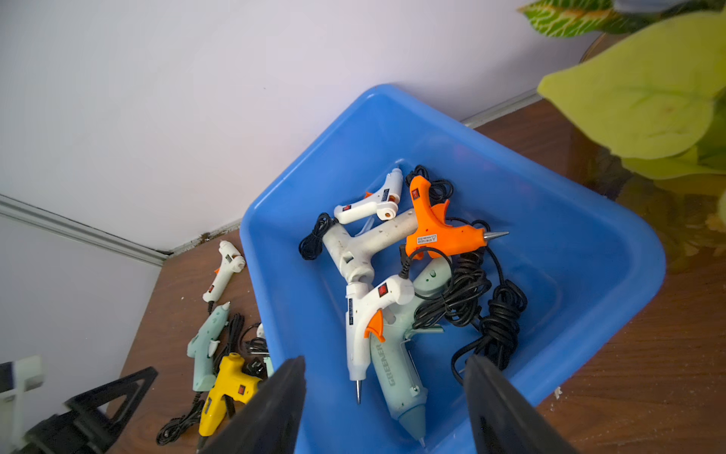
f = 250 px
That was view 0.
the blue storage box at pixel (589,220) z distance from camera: 189 mm
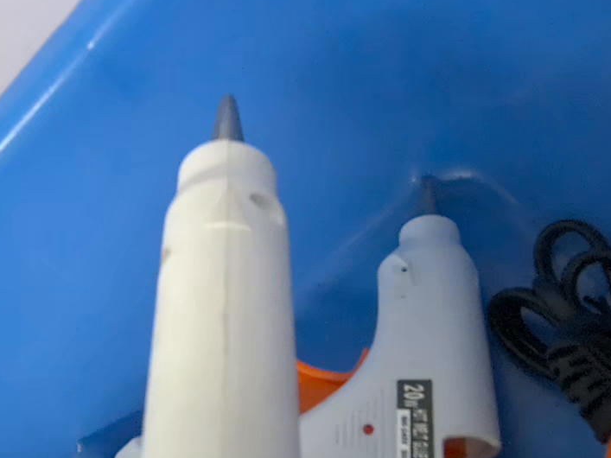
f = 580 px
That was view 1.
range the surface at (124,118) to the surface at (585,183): 121 mm
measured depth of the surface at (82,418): 203 mm
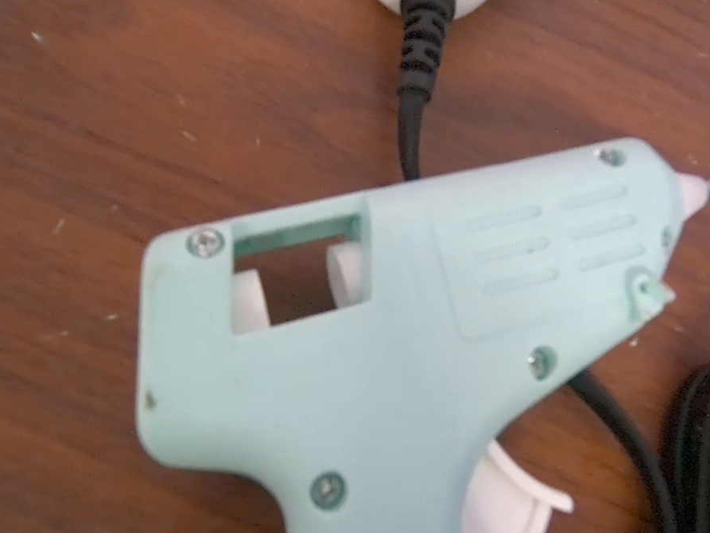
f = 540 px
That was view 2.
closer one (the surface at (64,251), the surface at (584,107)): The surface at (64,251)
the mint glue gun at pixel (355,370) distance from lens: 79 mm
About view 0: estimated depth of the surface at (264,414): 67 mm
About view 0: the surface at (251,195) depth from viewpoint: 561 mm
